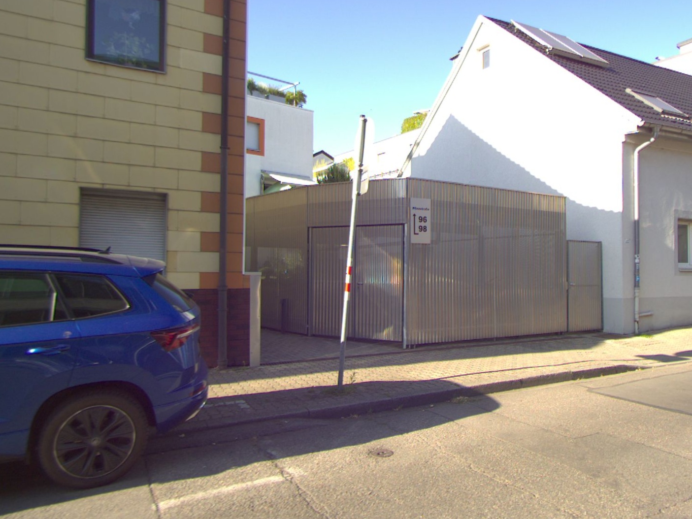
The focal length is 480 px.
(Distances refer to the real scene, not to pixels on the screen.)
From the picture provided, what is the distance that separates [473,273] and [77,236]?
6608 millimetres

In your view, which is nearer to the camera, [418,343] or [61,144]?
[61,144]

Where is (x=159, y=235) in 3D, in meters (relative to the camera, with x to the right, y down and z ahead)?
(-2.57, -0.32, 6.93)

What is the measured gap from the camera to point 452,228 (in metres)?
9.12

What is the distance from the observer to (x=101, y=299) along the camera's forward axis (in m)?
3.70

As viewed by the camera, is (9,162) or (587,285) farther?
(587,285)

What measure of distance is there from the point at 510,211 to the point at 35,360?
8.65 meters

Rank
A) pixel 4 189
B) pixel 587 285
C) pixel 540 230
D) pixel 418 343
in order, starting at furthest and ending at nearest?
pixel 587 285
pixel 540 230
pixel 418 343
pixel 4 189

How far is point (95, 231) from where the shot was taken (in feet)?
21.8

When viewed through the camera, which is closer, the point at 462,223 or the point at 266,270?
the point at 462,223

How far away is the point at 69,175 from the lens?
628 cm

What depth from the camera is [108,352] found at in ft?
11.8

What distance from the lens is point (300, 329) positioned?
32.8ft

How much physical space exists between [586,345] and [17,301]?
9671mm

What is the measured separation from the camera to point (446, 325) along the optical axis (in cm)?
907

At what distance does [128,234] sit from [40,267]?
3.52 feet

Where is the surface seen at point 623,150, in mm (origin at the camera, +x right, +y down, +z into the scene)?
(6501, -2437, 10870)

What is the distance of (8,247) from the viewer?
19.7 feet

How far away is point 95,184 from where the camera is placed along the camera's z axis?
21.0 feet

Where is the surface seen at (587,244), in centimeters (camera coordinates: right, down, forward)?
(591, -35, 1143)

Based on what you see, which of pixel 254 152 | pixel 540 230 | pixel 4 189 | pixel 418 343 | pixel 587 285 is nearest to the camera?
pixel 4 189

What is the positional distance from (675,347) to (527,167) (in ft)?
18.6

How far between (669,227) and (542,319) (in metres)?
4.52
